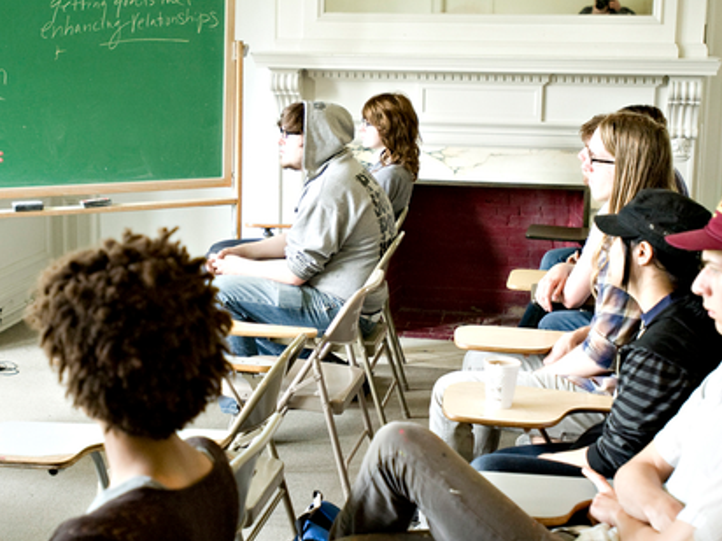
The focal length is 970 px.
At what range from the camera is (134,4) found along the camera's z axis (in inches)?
167

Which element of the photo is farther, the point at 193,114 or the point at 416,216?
the point at 416,216

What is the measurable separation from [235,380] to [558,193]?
7.80 feet

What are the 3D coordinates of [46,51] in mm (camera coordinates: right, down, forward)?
(-1362, -949, 4103)

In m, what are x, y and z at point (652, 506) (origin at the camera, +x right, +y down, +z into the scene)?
(0.47, 0.38, 1.63)

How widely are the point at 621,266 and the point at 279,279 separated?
4.66 ft

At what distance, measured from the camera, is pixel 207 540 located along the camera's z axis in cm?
116

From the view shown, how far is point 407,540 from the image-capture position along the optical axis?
179 cm

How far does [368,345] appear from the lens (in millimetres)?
3482

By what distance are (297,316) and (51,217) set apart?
297 cm

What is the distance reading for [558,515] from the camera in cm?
179

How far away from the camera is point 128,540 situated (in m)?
1.02

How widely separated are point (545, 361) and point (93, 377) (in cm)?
187

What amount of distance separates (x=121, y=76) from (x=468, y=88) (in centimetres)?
180

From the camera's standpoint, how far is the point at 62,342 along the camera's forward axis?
3.68ft

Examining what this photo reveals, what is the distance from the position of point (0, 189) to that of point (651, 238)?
9.38ft

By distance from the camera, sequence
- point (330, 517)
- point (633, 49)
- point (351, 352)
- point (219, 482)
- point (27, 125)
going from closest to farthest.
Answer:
point (219, 482) < point (330, 517) < point (351, 352) < point (27, 125) < point (633, 49)

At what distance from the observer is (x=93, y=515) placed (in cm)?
103

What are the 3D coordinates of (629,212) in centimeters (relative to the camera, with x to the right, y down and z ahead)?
(57, -12, 213)

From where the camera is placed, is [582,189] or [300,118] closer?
[300,118]

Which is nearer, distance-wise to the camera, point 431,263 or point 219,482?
point 219,482

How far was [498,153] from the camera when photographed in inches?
203

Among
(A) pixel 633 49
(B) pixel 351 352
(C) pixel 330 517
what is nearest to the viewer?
(C) pixel 330 517
